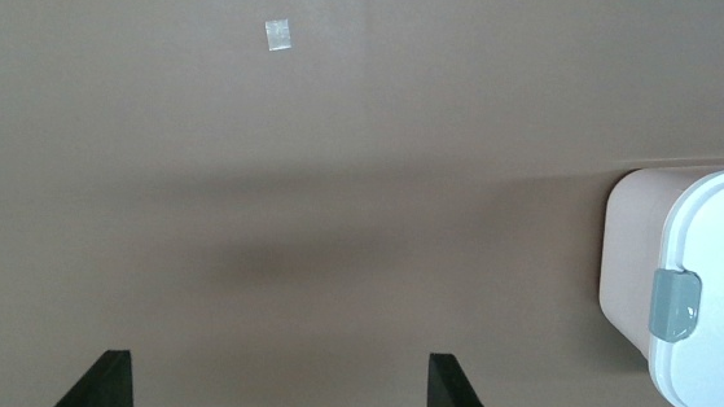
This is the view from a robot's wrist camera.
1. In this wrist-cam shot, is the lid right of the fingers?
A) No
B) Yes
B) Yes
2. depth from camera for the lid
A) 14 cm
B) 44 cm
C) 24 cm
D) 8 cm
B) 44 cm
